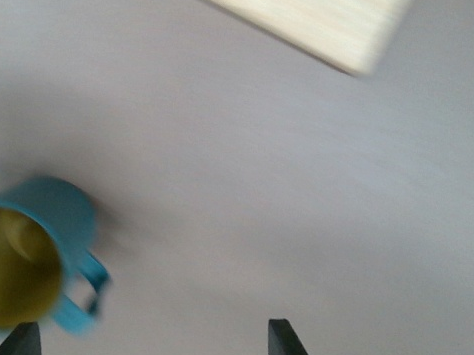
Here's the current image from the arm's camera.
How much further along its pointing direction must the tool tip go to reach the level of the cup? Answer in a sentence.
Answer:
Projected onto the approach axis, the distance from the fingertips to the cup comes to 13.0 centimeters.
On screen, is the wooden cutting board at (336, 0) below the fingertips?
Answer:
No.
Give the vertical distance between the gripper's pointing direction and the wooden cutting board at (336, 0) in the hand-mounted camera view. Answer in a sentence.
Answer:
On the wrist cam picture, the wooden cutting board is away from where the fingers aim, vertically, by 17.5 centimeters up.
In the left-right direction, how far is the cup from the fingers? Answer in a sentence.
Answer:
Lining my fingers up with the cup takes a sideways move of 12.1 centimeters left.
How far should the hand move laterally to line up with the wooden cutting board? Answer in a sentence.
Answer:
The side-to-side move that centers the gripper on the wooden cutting board is 11.9 centimeters right.
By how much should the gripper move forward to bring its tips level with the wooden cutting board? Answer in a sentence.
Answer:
To be level with the wooden cutting board, the gripper must still advance 12.0 centimeters.
